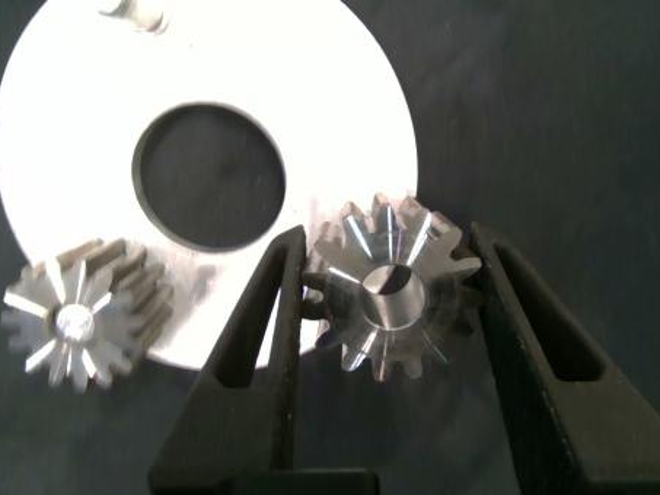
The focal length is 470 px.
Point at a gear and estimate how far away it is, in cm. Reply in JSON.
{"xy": [399, 319], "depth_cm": 10.7}
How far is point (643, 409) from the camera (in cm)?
7.0
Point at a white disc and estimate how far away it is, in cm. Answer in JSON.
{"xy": [279, 58], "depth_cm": 14.9}
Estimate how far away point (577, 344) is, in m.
0.083
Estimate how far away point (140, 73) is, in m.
0.150
